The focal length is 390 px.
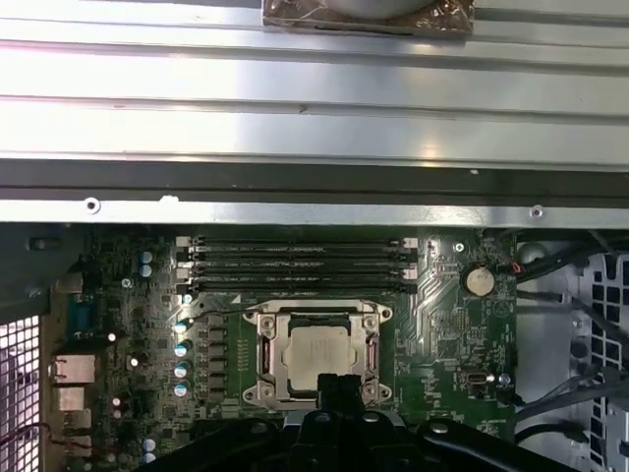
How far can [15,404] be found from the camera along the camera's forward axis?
203mm

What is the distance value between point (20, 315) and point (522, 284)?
0.329m

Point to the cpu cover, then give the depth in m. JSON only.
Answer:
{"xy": [267, 351], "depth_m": 0.263}

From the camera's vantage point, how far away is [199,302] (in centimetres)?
26.4

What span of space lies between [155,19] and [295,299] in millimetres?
230

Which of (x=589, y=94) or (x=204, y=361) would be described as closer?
(x=204, y=361)

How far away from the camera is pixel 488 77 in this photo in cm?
30.1

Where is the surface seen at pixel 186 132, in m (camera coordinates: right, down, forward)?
(-0.093, -0.079, 0.286)

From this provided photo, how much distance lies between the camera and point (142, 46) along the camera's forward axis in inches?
11.23

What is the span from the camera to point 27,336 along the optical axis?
21.2 centimetres

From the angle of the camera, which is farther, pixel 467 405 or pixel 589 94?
pixel 589 94

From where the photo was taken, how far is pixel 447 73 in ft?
0.982

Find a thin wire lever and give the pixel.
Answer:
(222,311)

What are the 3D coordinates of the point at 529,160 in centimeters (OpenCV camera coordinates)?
(16.9, -6.2, 30.0)

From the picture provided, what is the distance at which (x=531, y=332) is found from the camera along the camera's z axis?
295 mm

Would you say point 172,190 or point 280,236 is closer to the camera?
point 172,190

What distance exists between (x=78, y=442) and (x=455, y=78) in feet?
1.201

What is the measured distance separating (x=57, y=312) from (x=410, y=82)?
0.952 ft

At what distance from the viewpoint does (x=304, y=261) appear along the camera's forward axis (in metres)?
0.267
